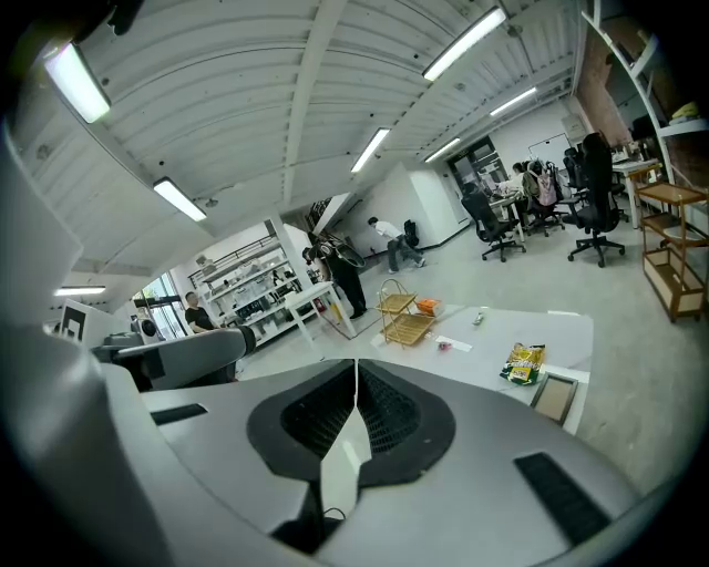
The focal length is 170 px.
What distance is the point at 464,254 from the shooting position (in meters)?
2.95

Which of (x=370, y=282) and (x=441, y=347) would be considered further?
(x=370, y=282)

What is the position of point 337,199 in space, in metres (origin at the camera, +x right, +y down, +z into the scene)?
(-0.683, -2.587, 5.260)

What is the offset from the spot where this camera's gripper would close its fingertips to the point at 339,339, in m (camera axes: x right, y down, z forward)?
(-0.238, 0.781, 2.054)

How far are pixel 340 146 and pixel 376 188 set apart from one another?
292.9cm

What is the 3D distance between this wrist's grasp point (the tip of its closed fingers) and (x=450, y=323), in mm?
868

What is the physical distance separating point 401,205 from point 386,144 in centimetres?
218.5

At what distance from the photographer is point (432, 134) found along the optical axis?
10.747 ft

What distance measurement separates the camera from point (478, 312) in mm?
751

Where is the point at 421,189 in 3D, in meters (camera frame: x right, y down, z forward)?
(1.873, -2.579, 4.430)

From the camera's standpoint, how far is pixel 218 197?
234.1cm

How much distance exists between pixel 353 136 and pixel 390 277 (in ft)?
10.03

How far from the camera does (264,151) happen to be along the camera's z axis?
1.97 metres

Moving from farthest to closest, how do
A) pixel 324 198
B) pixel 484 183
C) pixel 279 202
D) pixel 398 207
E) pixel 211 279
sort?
pixel 398 207
pixel 324 198
pixel 279 202
pixel 211 279
pixel 484 183

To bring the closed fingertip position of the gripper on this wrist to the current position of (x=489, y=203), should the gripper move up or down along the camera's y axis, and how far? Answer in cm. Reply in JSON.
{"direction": "up", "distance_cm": 101.7}

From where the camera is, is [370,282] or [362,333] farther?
[370,282]

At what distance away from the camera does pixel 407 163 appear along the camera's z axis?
4303 millimetres

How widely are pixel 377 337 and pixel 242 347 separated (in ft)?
3.18

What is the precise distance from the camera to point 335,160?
10.220 feet

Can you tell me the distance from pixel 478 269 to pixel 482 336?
6.406ft

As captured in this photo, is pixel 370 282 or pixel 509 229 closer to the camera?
pixel 509 229

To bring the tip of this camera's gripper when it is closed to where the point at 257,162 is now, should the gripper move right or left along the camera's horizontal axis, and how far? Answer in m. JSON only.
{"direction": "left", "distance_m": 1.584}

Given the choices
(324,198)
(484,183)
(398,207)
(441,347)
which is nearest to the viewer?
(441,347)

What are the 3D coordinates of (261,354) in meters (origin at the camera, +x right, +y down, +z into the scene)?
(-1.809, 1.466, 2.744)

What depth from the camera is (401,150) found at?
366.7 cm

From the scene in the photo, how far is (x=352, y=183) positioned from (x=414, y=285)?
11.815 feet

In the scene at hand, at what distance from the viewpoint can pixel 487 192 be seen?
2.23 metres
